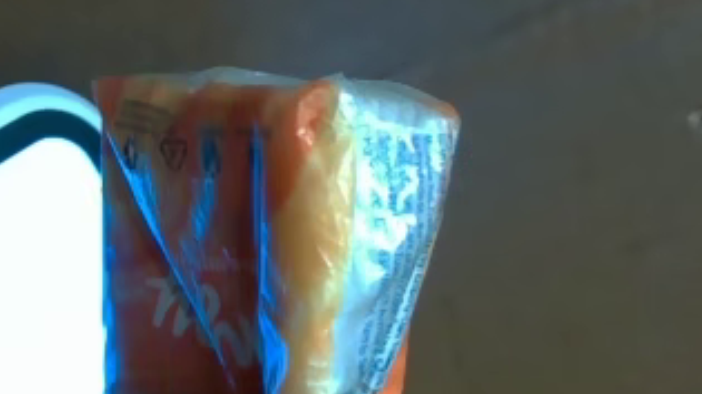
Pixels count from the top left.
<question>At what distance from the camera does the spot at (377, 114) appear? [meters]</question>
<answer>0.085 m or so.</answer>
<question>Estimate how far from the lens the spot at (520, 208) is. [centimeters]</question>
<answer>Approximately 21.0 cm.</answer>
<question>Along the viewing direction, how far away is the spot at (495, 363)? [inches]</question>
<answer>Approximately 9.2 in.</answer>
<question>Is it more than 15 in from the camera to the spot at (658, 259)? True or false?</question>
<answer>False</answer>
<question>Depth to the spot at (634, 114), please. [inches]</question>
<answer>Looks like 7.6 in.</answer>
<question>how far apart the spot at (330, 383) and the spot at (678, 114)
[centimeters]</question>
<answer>approx 14.5 cm</answer>
